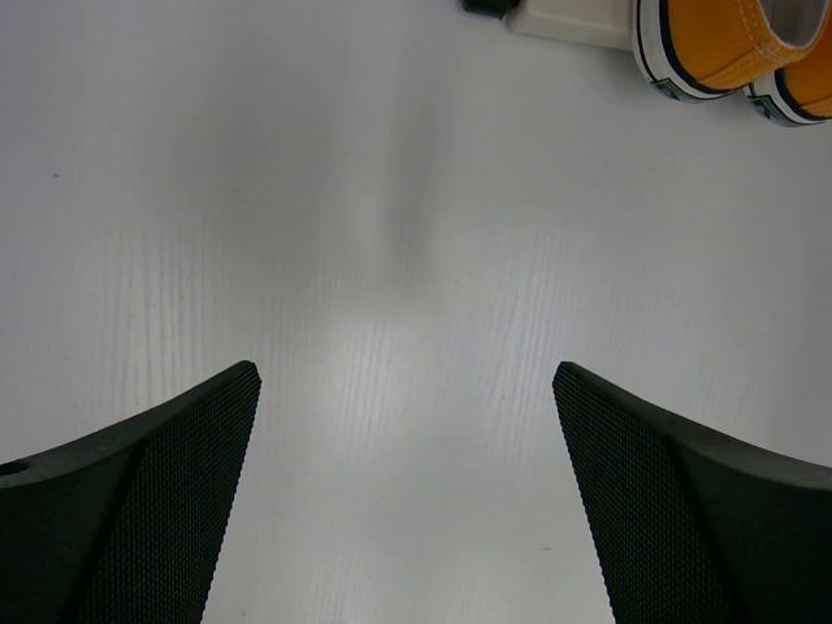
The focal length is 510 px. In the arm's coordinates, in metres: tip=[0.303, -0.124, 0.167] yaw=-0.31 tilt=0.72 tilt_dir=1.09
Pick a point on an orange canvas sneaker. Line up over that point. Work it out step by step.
Orange canvas sneaker: at (700, 48)
Going straight down, the gripper lands at: (369, 302)
Offset right in the picture ≈ 0.146 m
Offset up in the picture ≈ 0.124 m
Picture right, in the arm's axes = (cos(yaw), sin(yaw)) = (cos(-0.31), sin(-0.31)) = (0.952, -0.305)
Picture up, in the arm's axes = (-sin(yaw), cos(yaw)) = (0.305, 0.952)
Move = offset right · picture right + offset up · picture up = 0.146 · (0.952, -0.305) + 0.124 · (0.305, 0.952) = (0.177, 0.074) m
New position = tip + move = (0.303, -0.124) + (0.177, 0.074) = (0.480, -0.050) m
Distance to move = √(0.177² + 0.074²) = 0.192 m
Lined up before moving (within 0.02 m)? 0.192 ≥ 0.02, so no
